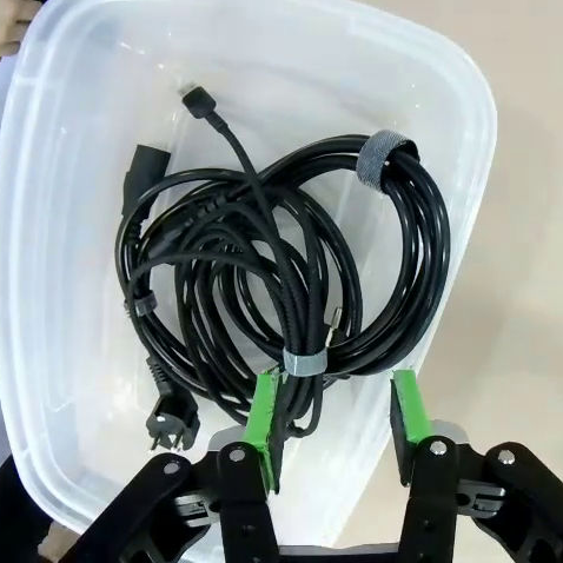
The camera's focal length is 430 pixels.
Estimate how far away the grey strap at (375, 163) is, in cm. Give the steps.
Physical size ≈ 2.3 cm
Edges: (359, 178), (405, 138)
Size in the image = √((405 - 359)² + (178 - 138)²) = 61 px
Distance from the camera = focal length · physical size / size in the image = 430 · 2.3 / 61 = 16.2 cm
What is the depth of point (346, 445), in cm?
32.5
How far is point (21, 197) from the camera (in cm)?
16.6
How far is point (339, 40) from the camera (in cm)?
14.2
